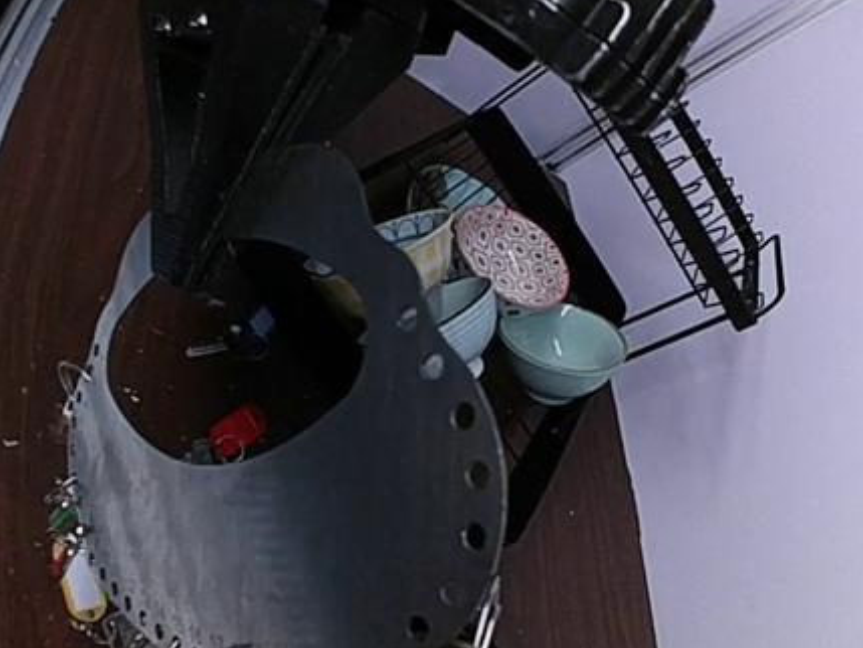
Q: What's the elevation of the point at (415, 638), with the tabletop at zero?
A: 291mm
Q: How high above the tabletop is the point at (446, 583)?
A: 300mm
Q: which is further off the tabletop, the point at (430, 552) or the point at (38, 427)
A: The point at (430, 552)
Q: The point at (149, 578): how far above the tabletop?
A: 201mm
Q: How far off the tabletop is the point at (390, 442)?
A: 295mm
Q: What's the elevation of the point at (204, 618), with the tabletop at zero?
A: 227mm
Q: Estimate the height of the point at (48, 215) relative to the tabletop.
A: 0mm
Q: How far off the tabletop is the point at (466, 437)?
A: 310mm
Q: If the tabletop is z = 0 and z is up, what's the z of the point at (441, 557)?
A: 300mm
